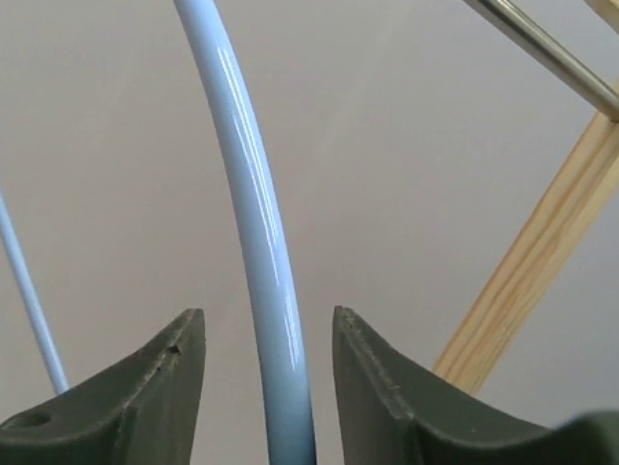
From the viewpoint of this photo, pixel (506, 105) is 377 mm away.
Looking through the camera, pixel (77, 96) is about 479 mm away.
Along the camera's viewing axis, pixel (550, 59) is 229 mm out.
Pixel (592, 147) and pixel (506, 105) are 119 mm apart.
